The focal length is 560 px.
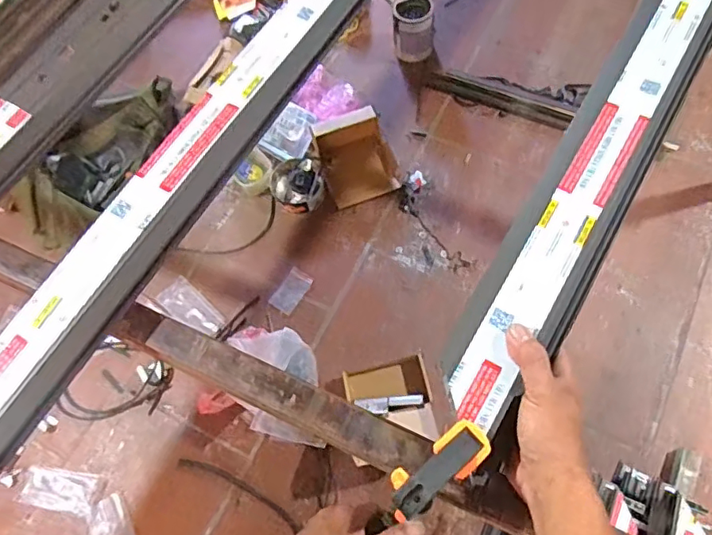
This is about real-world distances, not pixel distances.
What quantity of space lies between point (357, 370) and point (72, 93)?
0.900 meters

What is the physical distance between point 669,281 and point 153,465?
1325 mm

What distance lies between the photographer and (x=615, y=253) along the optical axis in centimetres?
142.1

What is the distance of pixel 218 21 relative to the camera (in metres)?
1.906

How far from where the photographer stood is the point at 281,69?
0.630m

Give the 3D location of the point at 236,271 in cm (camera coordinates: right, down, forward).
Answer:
(-32.3, 1.0, 151.8)

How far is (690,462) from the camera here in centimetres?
118.4

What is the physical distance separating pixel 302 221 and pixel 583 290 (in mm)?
1086

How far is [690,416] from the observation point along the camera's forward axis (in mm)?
1266

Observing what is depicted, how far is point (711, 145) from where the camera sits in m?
1.505

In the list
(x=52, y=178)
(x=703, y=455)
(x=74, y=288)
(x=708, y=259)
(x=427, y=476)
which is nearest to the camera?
(x=427, y=476)

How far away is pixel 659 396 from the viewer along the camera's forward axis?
4.233ft

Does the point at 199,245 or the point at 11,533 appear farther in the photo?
the point at 199,245

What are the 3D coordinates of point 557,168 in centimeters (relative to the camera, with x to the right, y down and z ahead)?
(19.6, -9.6, 53.3)

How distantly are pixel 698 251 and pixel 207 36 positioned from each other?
5.404 ft

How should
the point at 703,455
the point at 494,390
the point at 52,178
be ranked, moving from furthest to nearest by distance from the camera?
the point at 52,178 > the point at 703,455 > the point at 494,390

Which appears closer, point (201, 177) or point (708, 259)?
point (201, 177)

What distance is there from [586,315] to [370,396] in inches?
22.39

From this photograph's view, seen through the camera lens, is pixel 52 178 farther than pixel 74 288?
Yes

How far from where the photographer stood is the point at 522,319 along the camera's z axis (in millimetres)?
480

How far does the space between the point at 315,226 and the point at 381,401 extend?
1.689 feet

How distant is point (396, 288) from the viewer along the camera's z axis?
1.442m

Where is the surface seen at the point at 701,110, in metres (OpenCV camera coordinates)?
(1.018, -0.461, 1.594)
